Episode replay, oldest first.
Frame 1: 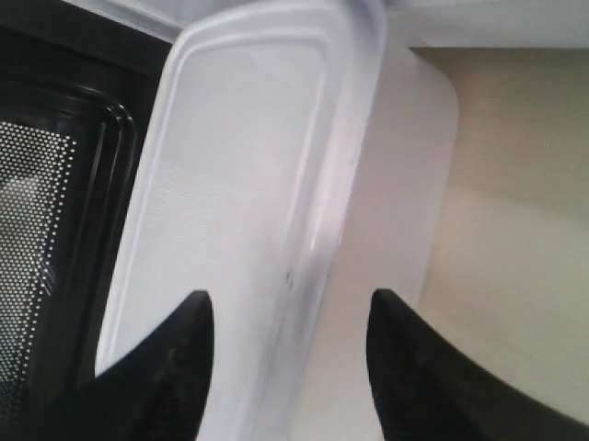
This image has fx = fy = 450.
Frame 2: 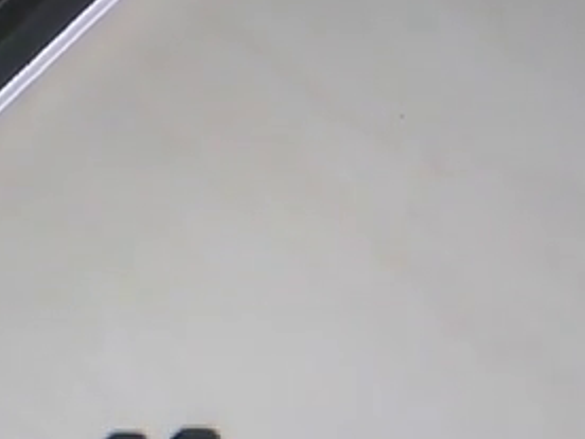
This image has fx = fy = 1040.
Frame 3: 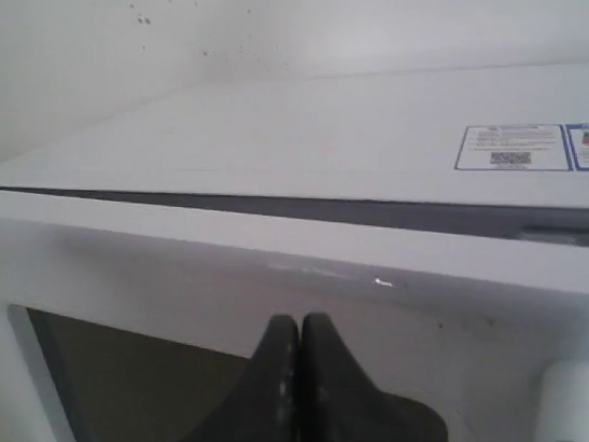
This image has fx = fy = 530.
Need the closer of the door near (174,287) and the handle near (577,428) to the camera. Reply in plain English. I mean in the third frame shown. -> The handle is nearer.
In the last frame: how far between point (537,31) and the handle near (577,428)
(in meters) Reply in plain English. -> That's roughly 0.381 metres.
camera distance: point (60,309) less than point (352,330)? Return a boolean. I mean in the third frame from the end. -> False
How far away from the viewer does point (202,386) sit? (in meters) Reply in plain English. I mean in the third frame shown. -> It's roughly 0.262 metres from the lens.
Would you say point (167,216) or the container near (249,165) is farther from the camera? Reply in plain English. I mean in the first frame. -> Point (167,216) is farther.
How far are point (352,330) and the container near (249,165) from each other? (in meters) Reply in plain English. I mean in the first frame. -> About 0.068 metres.
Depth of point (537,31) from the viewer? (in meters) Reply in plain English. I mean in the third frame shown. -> Roughly 0.423 metres.
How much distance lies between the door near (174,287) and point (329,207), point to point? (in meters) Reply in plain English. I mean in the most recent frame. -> roughly 0.071 metres
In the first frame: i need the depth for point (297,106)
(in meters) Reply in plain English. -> About 0.149 metres.
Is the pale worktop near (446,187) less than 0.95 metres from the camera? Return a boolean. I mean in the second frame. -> True
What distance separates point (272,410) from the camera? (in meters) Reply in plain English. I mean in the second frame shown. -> Around 0.367 metres.
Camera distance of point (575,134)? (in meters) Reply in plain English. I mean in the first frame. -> Roughly 0.136 metres from the viewpoint.
